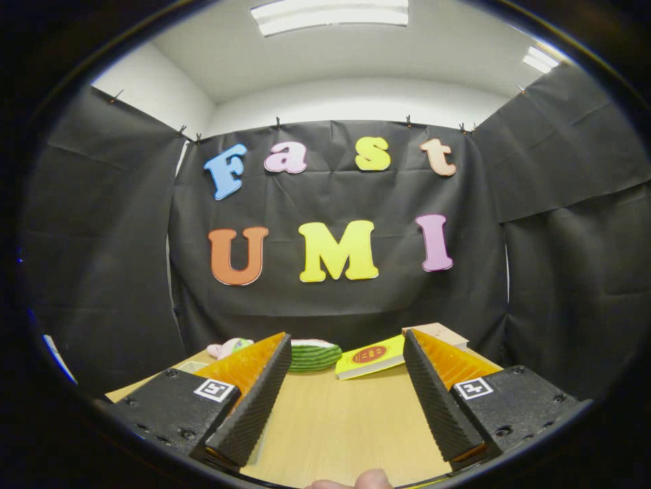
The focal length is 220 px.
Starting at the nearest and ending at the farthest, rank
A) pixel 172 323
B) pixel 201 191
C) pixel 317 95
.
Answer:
pixel 172 323 < pixel 201 191 < pixel 317 95

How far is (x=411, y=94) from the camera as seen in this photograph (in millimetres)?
1111

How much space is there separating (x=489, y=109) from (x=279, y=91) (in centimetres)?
168.8

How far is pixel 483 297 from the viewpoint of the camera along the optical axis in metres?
0.843

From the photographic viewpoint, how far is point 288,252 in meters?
0.984

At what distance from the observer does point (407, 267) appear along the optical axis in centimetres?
92.3

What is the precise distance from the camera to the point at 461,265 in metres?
0.903

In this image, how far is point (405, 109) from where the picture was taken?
1077mm

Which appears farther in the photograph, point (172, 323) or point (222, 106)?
point (222, 106)

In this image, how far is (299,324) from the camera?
905 mm

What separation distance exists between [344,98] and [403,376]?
174.8 centimetres

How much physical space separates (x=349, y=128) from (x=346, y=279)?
0.927 metres

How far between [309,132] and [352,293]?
100.1 cm

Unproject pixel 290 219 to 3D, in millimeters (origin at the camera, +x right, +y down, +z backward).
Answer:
(-164, -136, -1009)

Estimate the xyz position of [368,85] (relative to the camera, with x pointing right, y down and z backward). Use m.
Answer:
(0.275, -1.351, -1.167)

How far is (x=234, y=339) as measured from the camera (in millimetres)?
714

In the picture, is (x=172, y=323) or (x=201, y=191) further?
(x=201, y=191)
